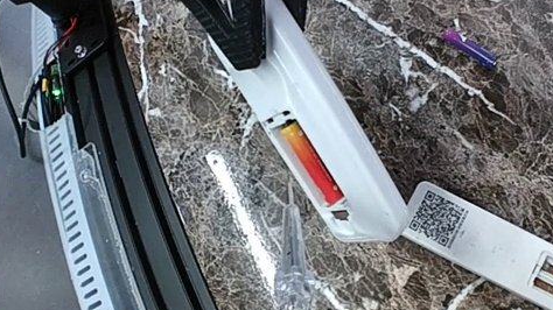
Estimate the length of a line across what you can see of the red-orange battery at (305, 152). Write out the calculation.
True size ~ 4.4 cm
Endpoints: (287, 124), (338, 202)
Size in pixels = sqrt((338 - 287)**2 + (202 - 124)**2) = 93 px
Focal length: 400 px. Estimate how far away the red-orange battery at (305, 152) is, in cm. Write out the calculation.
Distance = focal length * true size / size in pixels = 400 * 4.4 / 93 = 18.9 cm
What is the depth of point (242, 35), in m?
0.150
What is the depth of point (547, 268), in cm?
20.0
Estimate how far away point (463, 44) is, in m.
0.263
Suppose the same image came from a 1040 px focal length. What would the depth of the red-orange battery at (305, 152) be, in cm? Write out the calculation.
Distance = focal length * true size / size in pixels = 1040 * 4.4 / 93 = 49.2 cm
